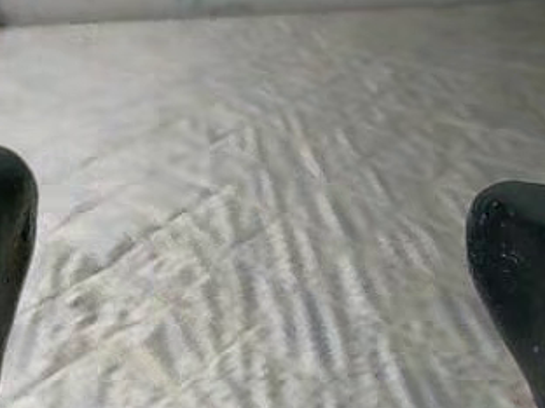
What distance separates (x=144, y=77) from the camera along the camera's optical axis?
1170 millimetres

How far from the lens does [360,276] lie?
2.410 ft

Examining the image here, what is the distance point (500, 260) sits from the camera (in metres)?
0.097

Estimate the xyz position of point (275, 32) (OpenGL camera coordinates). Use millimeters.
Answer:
(3, 333, -1360)

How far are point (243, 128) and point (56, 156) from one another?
10.36 inches

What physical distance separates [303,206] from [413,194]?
13.7cm

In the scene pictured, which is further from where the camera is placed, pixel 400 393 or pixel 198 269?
pixel 198 269

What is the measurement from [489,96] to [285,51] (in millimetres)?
368

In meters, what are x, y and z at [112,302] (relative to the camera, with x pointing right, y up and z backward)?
(-0.158, -0.097, -0.695)

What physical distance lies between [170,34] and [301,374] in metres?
0.896

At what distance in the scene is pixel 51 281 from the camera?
719 millimetres

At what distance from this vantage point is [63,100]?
42.78 inches

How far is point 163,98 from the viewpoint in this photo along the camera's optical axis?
109.4 centimetres

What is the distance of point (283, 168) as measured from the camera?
917 mm

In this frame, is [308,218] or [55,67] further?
[55,67]

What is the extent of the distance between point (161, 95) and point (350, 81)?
0.308 meters

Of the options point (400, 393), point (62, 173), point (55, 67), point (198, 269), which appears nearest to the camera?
point (400, 393)

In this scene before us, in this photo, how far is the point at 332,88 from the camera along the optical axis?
1.134m

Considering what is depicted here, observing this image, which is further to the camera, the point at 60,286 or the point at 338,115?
the point at 338,115

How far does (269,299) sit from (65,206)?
294 mm

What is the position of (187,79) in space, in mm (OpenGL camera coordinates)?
(-142, 208, -1164)

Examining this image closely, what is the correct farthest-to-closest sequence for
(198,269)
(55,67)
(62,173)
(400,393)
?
(55,67) → (62,173) → (198,269) → (400,393)

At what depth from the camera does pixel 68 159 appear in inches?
36.65
